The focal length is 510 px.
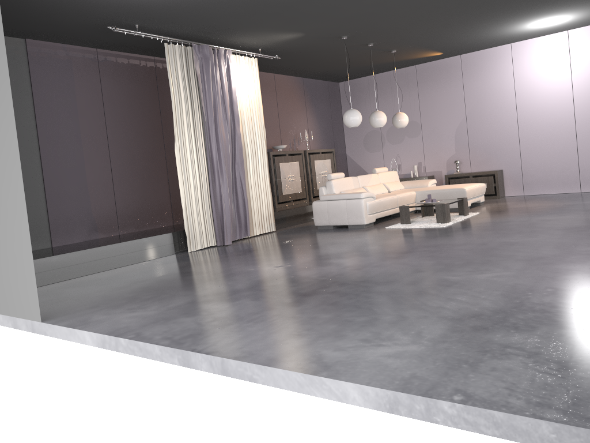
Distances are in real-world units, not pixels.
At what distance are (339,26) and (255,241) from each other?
3.39 m

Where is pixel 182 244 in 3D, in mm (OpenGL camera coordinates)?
(-1563, -674, -7079)

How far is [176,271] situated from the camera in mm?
5565

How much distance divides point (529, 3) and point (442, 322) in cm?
625

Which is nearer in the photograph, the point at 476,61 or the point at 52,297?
the point at 52,297

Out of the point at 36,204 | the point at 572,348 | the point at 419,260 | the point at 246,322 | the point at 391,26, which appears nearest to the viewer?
the point at 572,348

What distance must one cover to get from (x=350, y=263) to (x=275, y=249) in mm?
1659

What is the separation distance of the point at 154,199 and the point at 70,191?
1.36 metres

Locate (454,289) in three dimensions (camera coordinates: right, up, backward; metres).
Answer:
(1.11, -0.65, -3.56)

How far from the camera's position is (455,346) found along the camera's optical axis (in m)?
2.49

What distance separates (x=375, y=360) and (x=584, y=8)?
784cm

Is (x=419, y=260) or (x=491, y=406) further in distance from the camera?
(x=419, y=260)

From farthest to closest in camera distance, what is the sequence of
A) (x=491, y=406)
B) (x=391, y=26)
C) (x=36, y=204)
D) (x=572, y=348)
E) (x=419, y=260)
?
(x=391, y=26)
(x=36, y=204)
(x=419, y=260)
(x=572, y=348)
(x=491, y=406)

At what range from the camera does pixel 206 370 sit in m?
2.78

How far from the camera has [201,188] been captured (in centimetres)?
723

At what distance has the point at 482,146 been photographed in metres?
10.5

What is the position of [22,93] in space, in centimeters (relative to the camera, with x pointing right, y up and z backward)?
(-346, 131, -649)

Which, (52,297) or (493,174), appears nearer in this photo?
(52,297)

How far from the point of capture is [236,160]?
25.0 feet

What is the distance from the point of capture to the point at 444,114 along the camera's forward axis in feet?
35.9

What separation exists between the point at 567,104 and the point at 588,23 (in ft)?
4.72

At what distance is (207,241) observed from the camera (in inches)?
286

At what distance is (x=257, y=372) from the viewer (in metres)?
2.54
